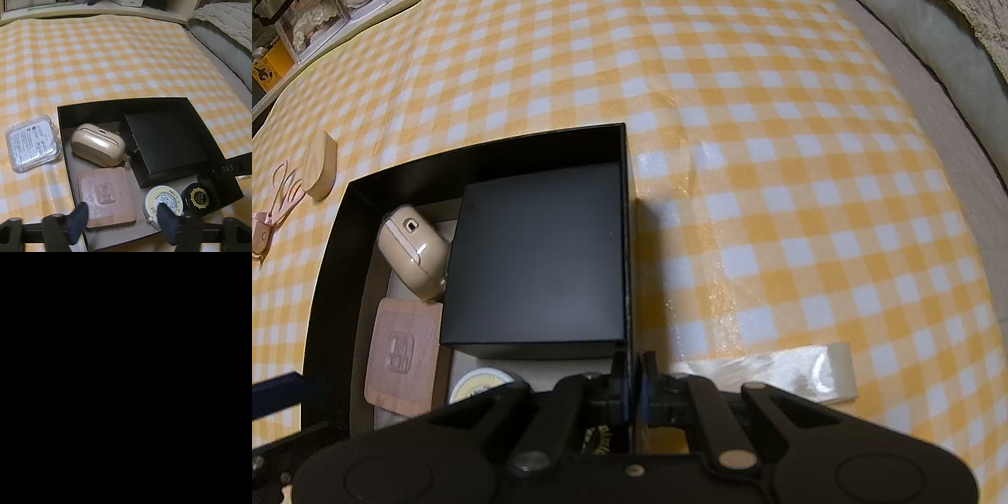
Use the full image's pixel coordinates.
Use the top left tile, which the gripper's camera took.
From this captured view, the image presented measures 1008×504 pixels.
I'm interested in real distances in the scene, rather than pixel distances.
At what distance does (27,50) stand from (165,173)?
38.5 centimetres

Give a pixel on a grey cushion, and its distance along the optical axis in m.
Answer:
(241, 43), 0.520 m

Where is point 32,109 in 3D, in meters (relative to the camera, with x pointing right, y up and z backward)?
(-0.152, 0.031, -0.297)

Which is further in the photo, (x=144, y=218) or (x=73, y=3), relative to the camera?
(x=73, y=3)

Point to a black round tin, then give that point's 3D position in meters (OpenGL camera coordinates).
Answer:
(198, 197), at (0.100, -0.096, -0.245)

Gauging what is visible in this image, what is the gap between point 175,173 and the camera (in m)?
0.25

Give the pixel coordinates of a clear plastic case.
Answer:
(31,142)

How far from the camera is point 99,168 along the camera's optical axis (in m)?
0.26

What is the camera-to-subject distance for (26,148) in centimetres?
24.9

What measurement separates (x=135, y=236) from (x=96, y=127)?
0.492 ft

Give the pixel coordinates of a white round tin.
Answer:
(162, 200)

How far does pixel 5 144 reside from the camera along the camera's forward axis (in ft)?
0.82

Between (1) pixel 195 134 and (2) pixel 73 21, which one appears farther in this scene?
(2) pixel 73 21

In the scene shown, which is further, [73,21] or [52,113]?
[73,21]

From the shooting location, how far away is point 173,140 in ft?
0.87

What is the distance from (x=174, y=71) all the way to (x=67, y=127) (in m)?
0.31

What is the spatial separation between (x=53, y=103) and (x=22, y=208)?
0.18 metres

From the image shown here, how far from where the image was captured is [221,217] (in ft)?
0.80

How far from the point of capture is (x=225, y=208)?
0.838ft

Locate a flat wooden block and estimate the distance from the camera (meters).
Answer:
(106, 197), 0.220 meters

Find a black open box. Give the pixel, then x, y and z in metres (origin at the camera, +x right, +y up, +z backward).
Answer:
(97, 105), at (-0.037, 0.029, -0.261)

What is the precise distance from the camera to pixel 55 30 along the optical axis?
1.521 ft

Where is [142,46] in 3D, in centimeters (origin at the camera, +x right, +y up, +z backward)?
(4.5, 21.6, -50.2)
